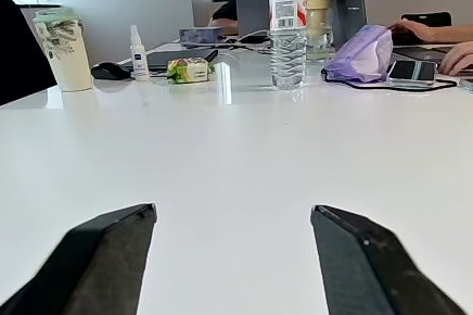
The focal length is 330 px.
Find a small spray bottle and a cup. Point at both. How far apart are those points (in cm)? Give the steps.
Small spray bottle: pixel (140, 51), depth ~ 74.2 cm
Cup: pixel (65, 50), depth ~ 64.8 cm
Offset across the image ~ 12.4 cm
Depth offset = 74.2 - 64.8 = 9.4 cm
Distance = sqrt(offset across the image**2 + depth offset**2) = sqrt(12.4**2 + 9.4**2) = 15.6 cm
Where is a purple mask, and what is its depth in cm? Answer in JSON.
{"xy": [360, 55], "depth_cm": 62.6}
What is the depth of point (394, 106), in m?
0.495
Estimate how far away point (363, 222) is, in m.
0.078
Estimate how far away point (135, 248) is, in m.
0.086
